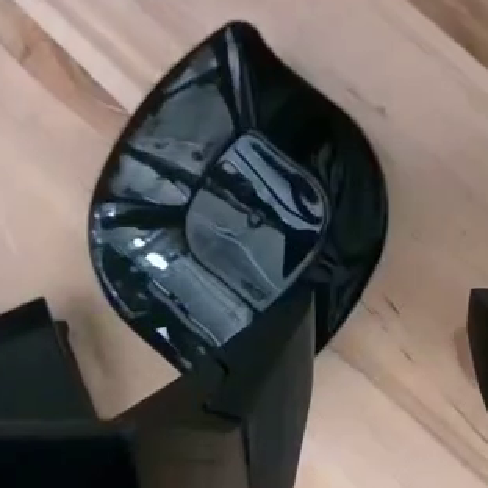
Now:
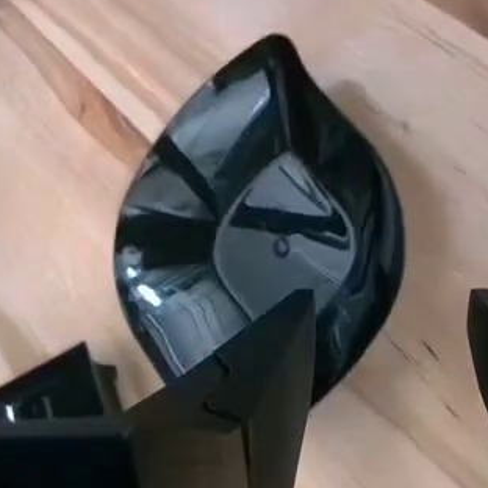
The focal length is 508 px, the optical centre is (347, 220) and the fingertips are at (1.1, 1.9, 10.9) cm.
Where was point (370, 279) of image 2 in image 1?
[349, 253]
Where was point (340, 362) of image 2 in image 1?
[327, 330]
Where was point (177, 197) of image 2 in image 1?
[153, 172]
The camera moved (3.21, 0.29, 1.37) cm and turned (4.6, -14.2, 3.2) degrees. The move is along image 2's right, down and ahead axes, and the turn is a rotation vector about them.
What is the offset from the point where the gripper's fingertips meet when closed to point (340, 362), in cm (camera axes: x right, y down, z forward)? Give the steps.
Same point in image 1: (327, 330)
Lens distortion: small
Without the rotation = (327, 330) rotated by (-4.6, 14.2, -3.2) degrees = (463, 374)
Parallax in x = 463 - 340 = 123 px
Pixels from centre = 463 - 347 = 116 px
Depth = (focal length × move right - pixels from centre × move ahead) / parallax = (508 × 3.21 - 116 × 1.37) / 123 = (1630.68 - 158.92) / 123 = 1471.76 / 123 = 12.0 cm
Right of the camera = (x - centre x) × depth / focal length = (340 - 347) × 12.0 / 508 = -0.2 cm
Down from the camera = (y - centre y) × depth / focal length = (362 - 220) × 12.0 / 508 = 3.4 cm
From the fingertips = (right, down, depth) - fingertips = (-0.2, 3.4, 12.0) - (1.1, 1.9, 10.9) = (-1.3, 1.5, 1.1) cm
Between the fingers? maybe
